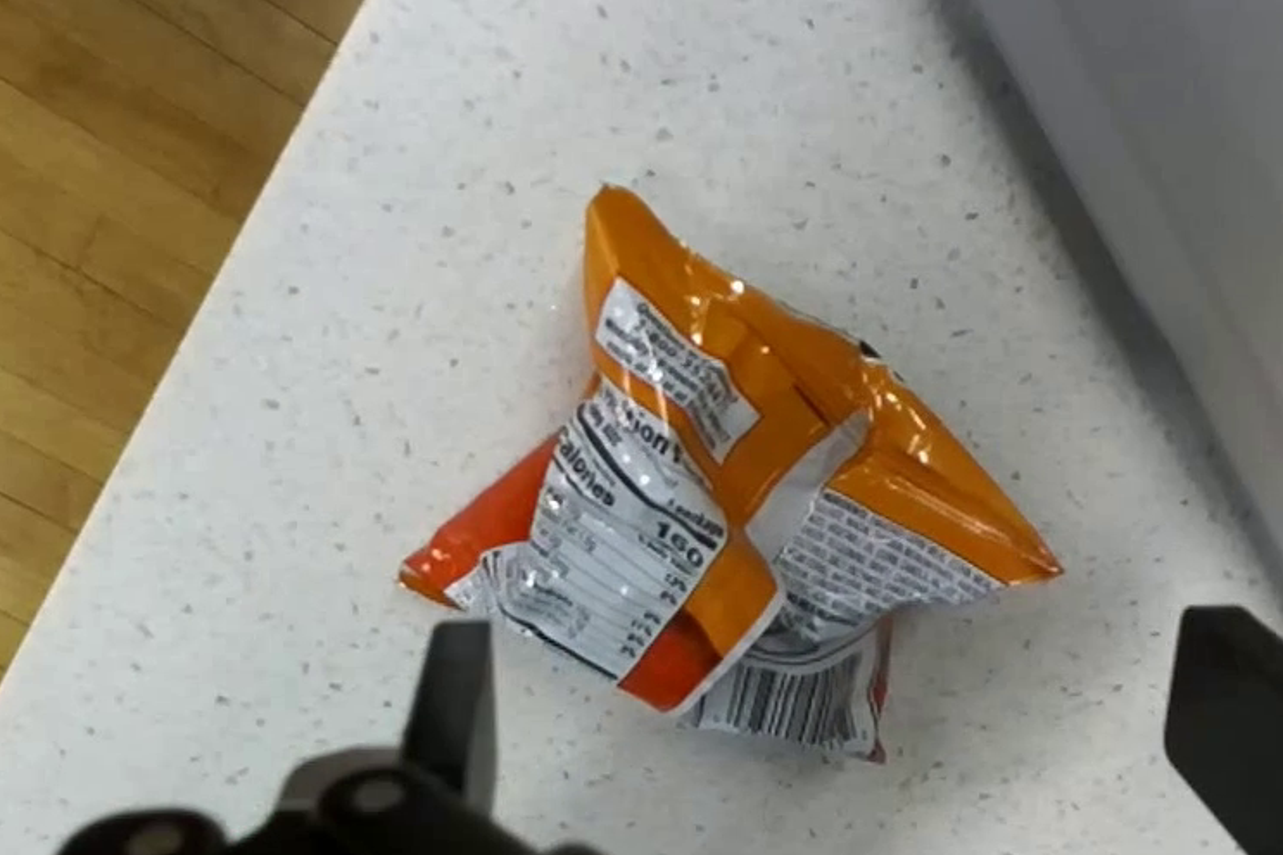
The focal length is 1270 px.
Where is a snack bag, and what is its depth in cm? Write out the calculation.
Location: (750, 503)
Endpoints: (658, 707), (849, 339)
Size in pixels = √((849 - 658)² + (707 - 339)²) = 415 px
Real size ≈ 8.5 cm
Distance from the camera = focal length × real size / size in pixels = 1270 × 8.5 / 415 = 26.0 cm
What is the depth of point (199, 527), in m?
0.290
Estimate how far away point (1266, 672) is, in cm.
13.9
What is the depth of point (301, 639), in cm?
30.2
